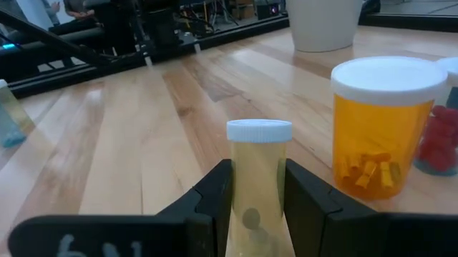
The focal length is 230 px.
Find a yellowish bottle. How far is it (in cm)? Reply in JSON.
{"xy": [387, 86], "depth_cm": 9.7}
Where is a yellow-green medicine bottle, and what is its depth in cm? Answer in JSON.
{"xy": [258, 136], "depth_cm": 8.8}
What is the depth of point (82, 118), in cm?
32.5
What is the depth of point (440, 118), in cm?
12.3
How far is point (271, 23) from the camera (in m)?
0.58
